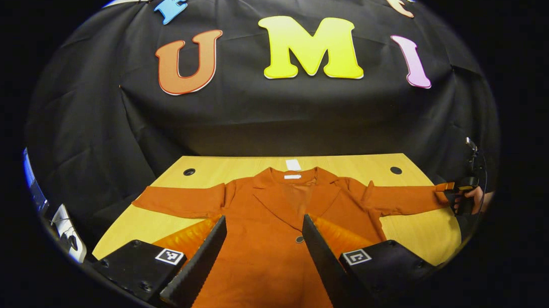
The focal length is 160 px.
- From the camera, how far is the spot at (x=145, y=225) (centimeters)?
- About 31 centimeters.
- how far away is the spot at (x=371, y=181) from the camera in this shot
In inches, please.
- The camera is 18 inches from the spot at (x=371, y=181).
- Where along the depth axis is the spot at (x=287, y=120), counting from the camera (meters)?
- 0.56 meters.
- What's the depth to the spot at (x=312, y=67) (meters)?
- About 0.44 meters.
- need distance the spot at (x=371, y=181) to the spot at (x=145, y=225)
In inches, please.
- 29 inches
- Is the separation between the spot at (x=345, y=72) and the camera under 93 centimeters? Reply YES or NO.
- YES
